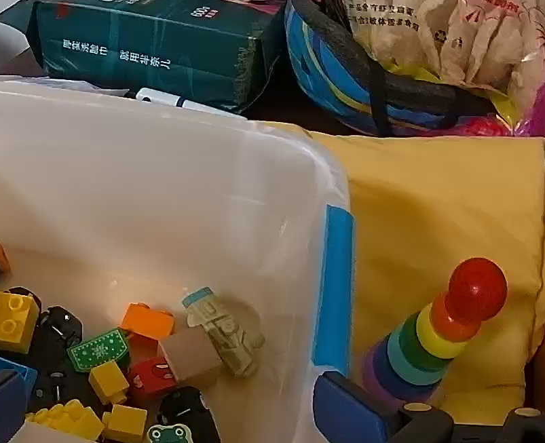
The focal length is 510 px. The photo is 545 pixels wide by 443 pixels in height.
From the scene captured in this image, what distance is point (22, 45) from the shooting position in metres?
0.757

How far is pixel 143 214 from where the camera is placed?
0.291 m

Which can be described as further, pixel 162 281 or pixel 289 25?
pixel 289 25

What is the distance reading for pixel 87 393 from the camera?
0.843ft

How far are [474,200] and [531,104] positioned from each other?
0.122 metres

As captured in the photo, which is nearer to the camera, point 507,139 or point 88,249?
point 88,249

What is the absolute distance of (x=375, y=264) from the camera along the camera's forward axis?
36.4cm

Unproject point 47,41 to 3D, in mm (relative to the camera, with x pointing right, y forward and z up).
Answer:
(-242, 502, 208)

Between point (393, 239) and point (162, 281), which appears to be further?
point (393, 239)

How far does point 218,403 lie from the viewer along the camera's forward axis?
281 millimetres

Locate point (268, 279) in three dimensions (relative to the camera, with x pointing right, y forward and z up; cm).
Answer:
(-0.2, 30.3, -3.4)

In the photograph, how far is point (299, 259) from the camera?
252 millimetres

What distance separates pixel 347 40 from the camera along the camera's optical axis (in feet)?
1.404

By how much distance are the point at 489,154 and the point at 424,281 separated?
0.109 metres

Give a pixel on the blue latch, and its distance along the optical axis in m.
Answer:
(337, 289), 0.186 m

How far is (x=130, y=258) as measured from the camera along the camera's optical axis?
1.040 feet

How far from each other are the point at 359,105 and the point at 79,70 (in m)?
0.301

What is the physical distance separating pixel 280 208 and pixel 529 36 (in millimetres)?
295
